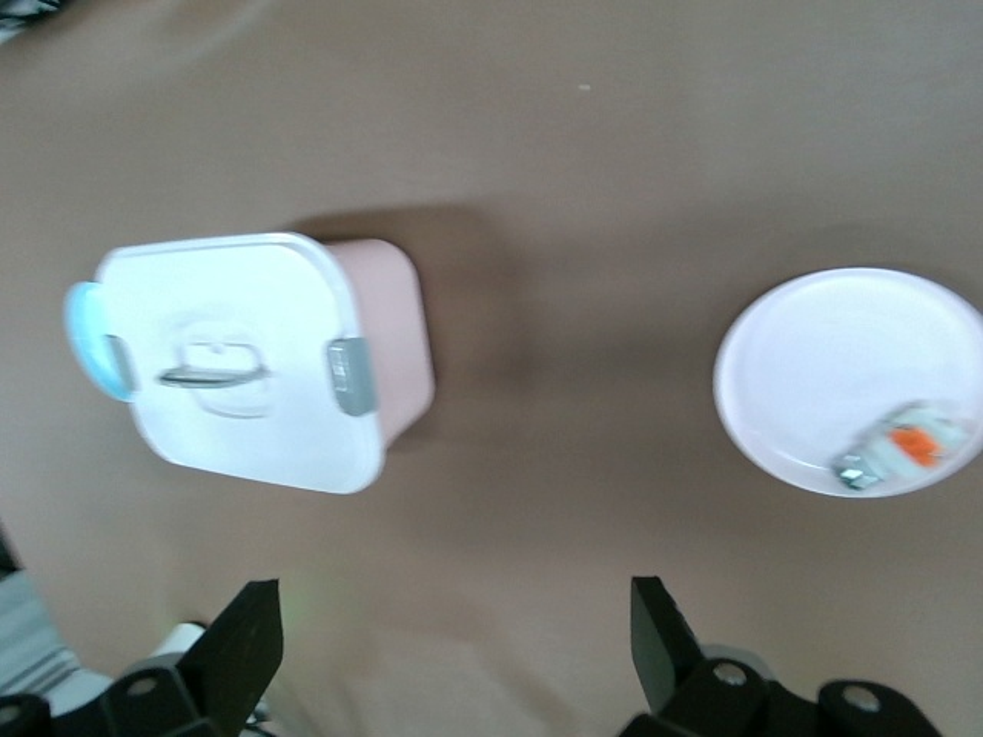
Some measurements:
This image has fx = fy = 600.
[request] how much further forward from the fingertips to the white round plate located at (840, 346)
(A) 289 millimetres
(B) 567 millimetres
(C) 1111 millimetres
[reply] (A) 289 millimetres
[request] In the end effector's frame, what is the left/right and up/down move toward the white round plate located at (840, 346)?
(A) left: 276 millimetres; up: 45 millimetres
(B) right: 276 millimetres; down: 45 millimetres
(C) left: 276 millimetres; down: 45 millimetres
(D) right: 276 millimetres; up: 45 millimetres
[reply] (D) right: 276 millimetres; up: 45 millimetres
